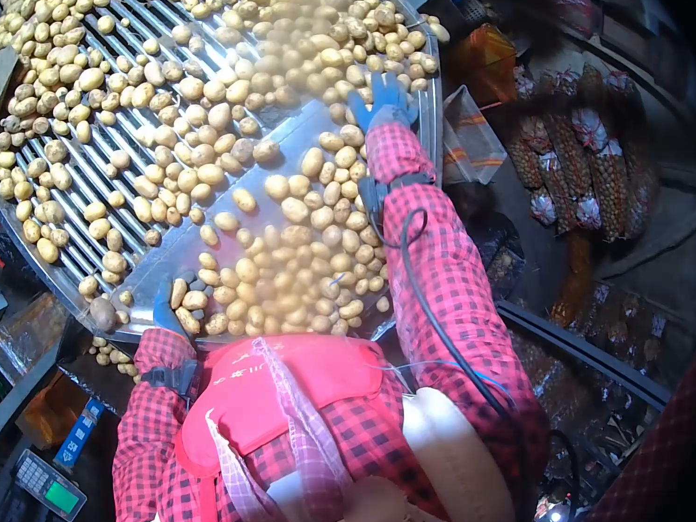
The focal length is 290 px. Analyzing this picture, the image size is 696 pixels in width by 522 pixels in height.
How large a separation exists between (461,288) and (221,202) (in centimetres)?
43.7

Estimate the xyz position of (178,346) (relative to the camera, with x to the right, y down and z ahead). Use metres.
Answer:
(-0.284, 0.149, 0.415)

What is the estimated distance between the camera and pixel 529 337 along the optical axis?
5.337 ft

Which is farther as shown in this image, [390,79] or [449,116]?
[449,116]

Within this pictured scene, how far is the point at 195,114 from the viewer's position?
40.4 cm

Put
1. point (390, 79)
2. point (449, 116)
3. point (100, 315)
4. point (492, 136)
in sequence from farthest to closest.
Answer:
1. point (449, 116)
2. point (492, 136)
3. point (390, 79)
4. point (100, 315)

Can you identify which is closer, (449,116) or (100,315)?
(100,315)

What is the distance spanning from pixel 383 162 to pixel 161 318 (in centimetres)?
46.2

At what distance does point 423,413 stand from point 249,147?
47.1 centimetres

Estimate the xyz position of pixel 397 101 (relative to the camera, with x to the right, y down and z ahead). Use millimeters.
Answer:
(106, -303, 491)

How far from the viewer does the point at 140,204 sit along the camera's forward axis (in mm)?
417

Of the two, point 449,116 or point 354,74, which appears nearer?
point 354,74

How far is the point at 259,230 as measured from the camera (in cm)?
52.7

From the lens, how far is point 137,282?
0.466m

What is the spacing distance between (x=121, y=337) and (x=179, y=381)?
0.190m

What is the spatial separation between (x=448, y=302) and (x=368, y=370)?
4.16 inches

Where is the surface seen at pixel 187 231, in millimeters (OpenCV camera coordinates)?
(-303, -56, 483)

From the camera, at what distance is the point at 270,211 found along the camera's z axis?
1.757 feet

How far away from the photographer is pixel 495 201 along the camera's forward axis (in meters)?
1.599

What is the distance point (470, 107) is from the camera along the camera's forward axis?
2.697 feet

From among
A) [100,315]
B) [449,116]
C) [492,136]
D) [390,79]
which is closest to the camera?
[100,315]

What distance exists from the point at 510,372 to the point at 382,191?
32.3cm

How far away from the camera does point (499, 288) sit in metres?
1.506
